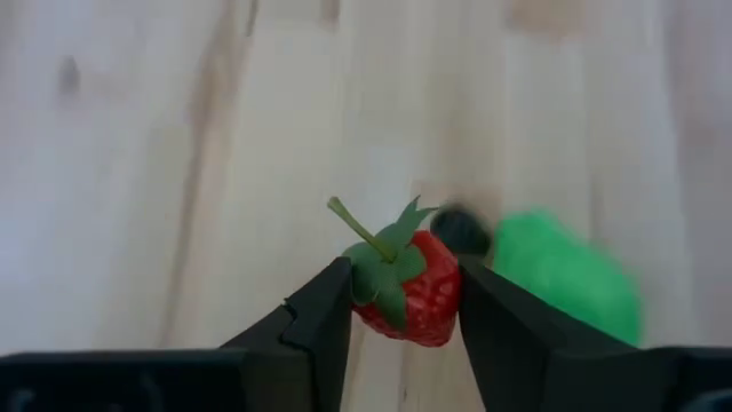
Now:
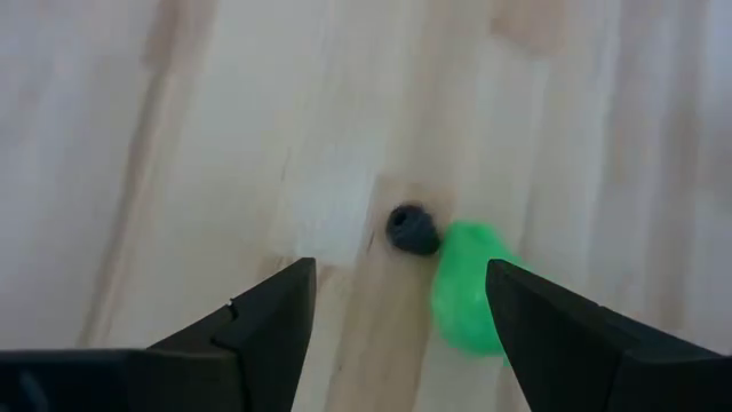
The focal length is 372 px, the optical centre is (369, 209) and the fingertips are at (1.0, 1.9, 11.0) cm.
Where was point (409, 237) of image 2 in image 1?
[455, 237]
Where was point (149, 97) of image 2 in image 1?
[194, 149]
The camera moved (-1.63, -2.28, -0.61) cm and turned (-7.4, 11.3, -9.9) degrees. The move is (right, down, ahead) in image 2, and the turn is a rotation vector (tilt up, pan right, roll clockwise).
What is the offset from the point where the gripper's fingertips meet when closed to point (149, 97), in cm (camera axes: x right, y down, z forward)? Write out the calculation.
Match in image 1: (194, 149)
Lens distortion: small
Corrected for the turn = (194, 149) rotated by (7.4, -11.3, 9.9) degrees = (105, 46)
Disparity in y = 46 - 97 = -51 px
Pixels from centre = 46 - 209 = -163 px
Depth = (focal length · move down - pixels from centre · move ahead) / disparity = (372 · (-2.28) - (-163) · (-0.61)) / (-51) = (-848.16 - 99.43) / (-51) = -947.59 / (-51) = 18.6 cm
Right of the camera = (x - centre x) · depth / focal length = (149 - 369) · 18.6 / 372 = -11.0 cm
Down from the camera = (y - centre y) · depth / focal length = (97 - 209) · 18.6 / 372 = -5.6 cm
From the fingertips = (right, down, depth) - fingertips = (-11.0, -5.6, 18.6) - (1.0, 1.9, 11.0) = (-12.0, -7.5, 7.6) cm
Is that point where the fingertips would close? no
